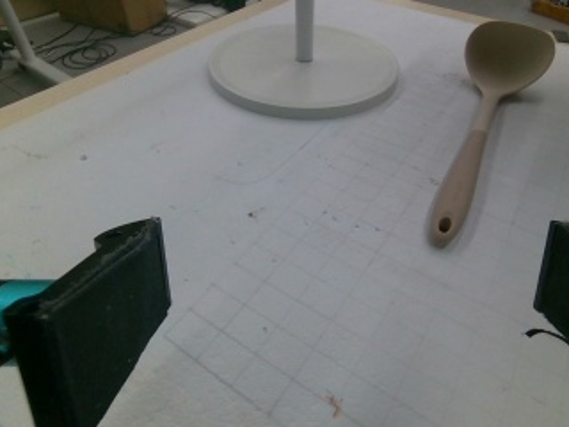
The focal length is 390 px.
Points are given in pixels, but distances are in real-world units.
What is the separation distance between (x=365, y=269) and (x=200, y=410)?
0.397 feet

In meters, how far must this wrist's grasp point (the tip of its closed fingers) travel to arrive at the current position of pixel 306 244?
0.144

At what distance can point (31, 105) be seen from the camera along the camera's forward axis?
0.387 metres

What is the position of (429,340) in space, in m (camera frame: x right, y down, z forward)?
(0.079, 0.069, 0.203)

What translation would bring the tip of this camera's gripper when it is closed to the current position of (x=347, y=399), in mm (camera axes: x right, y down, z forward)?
(12, 82, 70)

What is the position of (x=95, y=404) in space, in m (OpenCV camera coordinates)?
(-0.031, 0.032, 0.066)

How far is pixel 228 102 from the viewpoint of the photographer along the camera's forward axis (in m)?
0.393

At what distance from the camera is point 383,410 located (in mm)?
178

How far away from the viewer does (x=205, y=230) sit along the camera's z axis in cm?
26.4

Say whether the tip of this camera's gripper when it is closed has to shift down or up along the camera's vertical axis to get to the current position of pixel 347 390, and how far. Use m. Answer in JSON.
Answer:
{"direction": "down", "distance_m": 0.080}

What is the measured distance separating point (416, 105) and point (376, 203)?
166mm

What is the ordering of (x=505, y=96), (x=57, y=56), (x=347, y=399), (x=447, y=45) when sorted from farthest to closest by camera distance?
(x=57, y=56) → (x=447, y=45) → (x=505, y=96) → (x=347, y=399)

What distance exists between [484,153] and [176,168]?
0.265 meters

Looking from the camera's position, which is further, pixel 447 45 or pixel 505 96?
pixel 447 45

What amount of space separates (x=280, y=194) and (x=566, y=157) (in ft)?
0.856

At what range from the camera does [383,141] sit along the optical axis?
0.344 metres

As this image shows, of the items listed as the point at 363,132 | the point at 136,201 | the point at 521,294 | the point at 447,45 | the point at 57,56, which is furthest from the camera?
the point at 57,56

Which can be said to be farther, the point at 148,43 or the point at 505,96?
the point at 148,43

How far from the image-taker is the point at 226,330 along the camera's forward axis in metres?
0.210

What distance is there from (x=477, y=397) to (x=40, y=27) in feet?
8.721

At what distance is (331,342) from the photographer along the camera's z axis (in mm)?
204

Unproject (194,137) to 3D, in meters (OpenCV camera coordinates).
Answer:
(-0.078, -0.067, 0.345)

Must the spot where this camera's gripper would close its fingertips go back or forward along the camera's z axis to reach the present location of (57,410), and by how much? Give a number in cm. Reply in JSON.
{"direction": "back", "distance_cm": 5.2}

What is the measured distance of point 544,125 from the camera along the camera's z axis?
36.6cm

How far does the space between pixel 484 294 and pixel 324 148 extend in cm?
17.5

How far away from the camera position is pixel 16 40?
1726 mm

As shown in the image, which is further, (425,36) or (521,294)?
(425,36)
